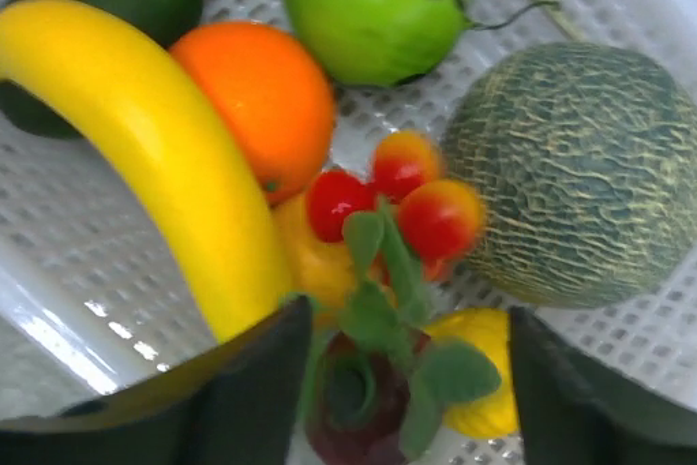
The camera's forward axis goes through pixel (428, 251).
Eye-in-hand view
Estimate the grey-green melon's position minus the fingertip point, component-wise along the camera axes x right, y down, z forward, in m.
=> (0.059, -0.045, 0.036)
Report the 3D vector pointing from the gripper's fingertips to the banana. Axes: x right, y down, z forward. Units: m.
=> (-0.083, -0.048, 0.016)
